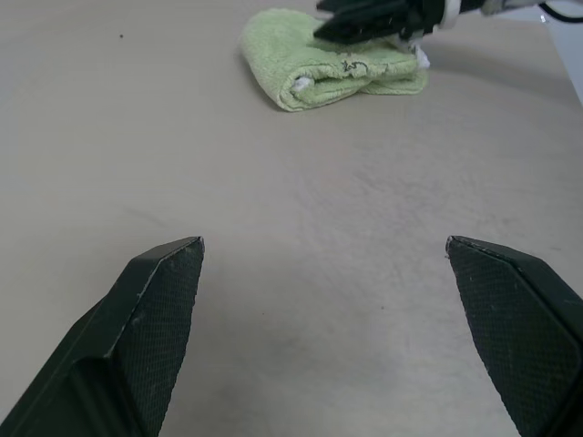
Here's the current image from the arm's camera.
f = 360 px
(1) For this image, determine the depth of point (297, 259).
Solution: Approximately 0.190 m.
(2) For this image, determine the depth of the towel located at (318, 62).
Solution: Approximately 0.267 m.
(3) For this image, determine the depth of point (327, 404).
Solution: Approximately 0.143 m.
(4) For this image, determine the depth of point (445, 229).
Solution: Approximately 0.212 m.
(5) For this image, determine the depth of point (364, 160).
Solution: Approximately 0.252 m.
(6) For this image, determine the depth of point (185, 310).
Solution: Approximately 0.089 m.
